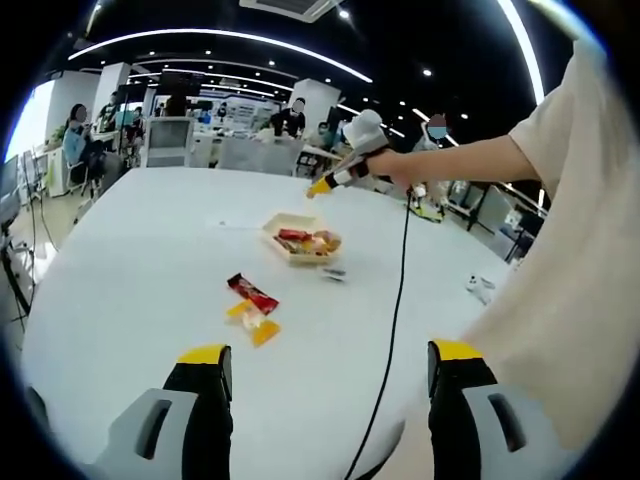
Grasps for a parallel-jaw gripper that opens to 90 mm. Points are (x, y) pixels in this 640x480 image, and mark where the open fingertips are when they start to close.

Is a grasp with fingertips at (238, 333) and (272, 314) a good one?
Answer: Yes

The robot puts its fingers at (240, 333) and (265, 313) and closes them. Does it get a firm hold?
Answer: Yes

